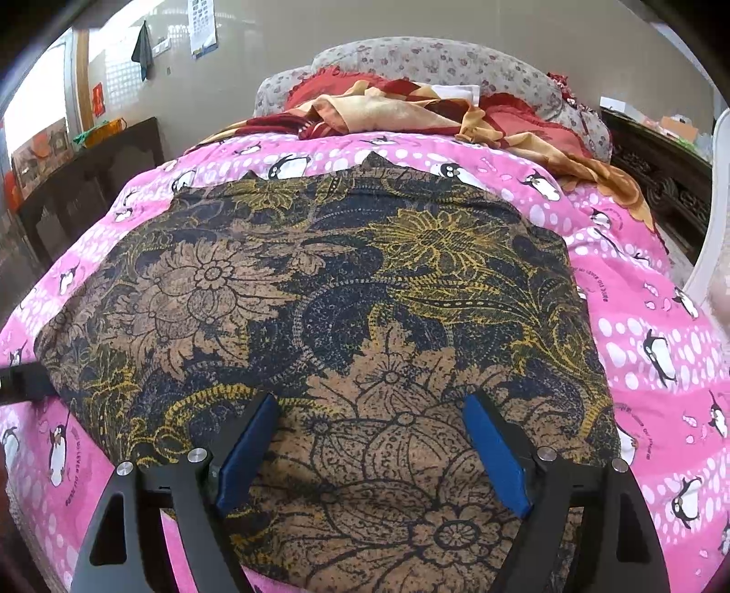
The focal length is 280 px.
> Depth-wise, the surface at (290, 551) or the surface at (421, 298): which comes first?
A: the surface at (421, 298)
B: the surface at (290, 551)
B
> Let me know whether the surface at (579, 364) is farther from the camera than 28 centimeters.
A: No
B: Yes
A
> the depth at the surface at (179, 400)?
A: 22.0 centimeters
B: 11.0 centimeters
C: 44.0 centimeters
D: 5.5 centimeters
B
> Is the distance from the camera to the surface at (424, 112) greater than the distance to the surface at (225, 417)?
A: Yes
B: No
A
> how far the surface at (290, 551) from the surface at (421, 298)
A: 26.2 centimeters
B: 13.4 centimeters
B
